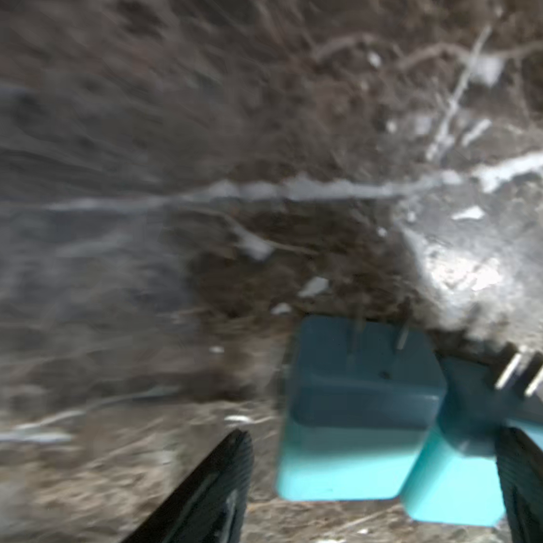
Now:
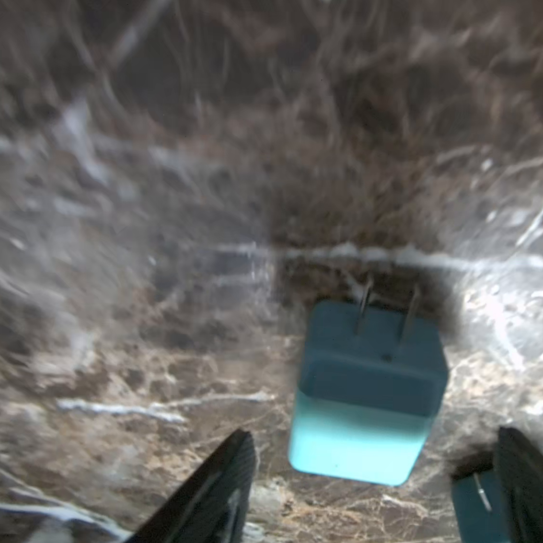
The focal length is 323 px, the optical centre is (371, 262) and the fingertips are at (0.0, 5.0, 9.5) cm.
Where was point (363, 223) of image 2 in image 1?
[238, 151]
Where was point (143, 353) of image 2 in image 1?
out of view
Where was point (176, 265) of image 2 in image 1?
out of view
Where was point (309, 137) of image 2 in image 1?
[138, 38]
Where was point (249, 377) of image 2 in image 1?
[138, 369]
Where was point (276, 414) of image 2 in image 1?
[186, 408]
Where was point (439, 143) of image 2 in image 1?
[311, 34]
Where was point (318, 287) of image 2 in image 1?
[199, 243]
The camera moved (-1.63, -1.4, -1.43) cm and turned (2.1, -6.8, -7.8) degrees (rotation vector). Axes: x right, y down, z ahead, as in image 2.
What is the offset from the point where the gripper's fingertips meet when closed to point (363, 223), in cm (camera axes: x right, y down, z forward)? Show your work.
In image 1: (238, 151)
Lens distortion: small
Without the rotation = (238, 151) rotated by (-2.1, 6.8, 7.8) degrees = (297, 154)
Parallax in y = 154 − 223 = -69 px
Pixels from centre = 154 − 262 = -108 px
Depth = (focal length × move down − pixels from centre × move ahead) ÷ parallax = (323 × (-1.4) − (-108) × (-1.43)) ÷ (-69) = (-452.2 − 154.44) ÷ (-69) = -606.64 ÷ (-69) = 8.8 cm
Right of the camera = (x − centre x) × depth ÷ focal length = (363 − 371) × 8.8 ÷ 323 = -0.2 cm
Down from the camera = (y − centre y) × depth ÷ focal length = (223 − 262) × 8.8 ÷ 323 = -1.1 cm
From the fingertips = (right, down, depth) − fingertips = (-0.2, -1.1, 8.8) − (0.0, 5.0, 9.5) = (-0.2, -6.1, -0.7) cm
If I closed now, would that point be between the fingertips? no
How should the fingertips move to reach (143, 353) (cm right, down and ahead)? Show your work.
In image 1: out of view, so can't triangulate
Estimated depth ≈ 11.1 cm
Right of the camera = (x − centre x) × depth ÷ focal length = (143 − 371) × 11.1 ÷ 323 = -7.8 cm
Down from the camera = (y − centre y) × depth ÷ focal length = (353 − 262) × 11.1 ÷ 323 = 3.1 cm
From the fingertips = (right, down, depth) − fingertips = (-7.8, 3.1, 11.1) − (0.0, 5.0, 9.5) = (-7.8, -1.9, 1.6) cm
If I closed now, would that point be between the fingertips? no
